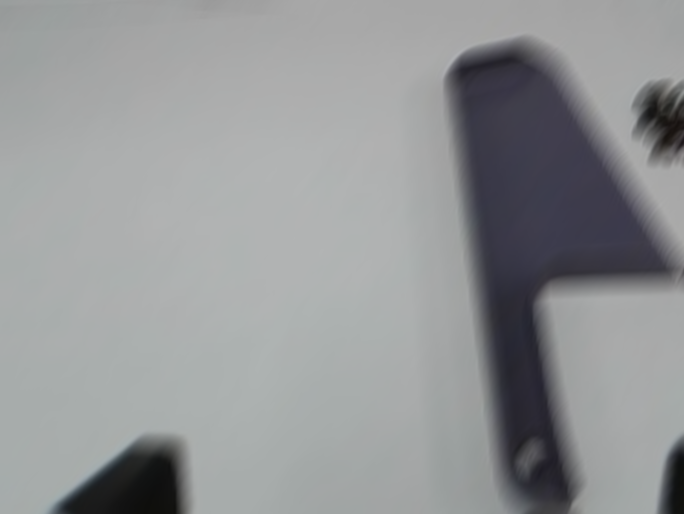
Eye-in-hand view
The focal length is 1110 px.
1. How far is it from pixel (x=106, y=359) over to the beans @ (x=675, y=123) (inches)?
Roughly 12.2 inches in a straight line.
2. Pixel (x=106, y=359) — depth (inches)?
It's about 18.7 inches away.
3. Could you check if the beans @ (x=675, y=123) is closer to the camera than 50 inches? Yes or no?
yes
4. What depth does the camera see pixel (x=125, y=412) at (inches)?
Around 18.0 inches.
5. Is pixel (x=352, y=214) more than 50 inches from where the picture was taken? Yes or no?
no
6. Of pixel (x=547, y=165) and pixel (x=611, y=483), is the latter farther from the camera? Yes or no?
no
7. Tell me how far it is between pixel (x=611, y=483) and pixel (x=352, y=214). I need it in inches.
Estimated: 7.3 inches.
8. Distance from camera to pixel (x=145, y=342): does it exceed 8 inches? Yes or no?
yes
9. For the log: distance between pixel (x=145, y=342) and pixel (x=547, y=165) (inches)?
It comes to 8.4 inches.
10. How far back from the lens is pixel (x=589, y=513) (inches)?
Depth: 16.2 inches.
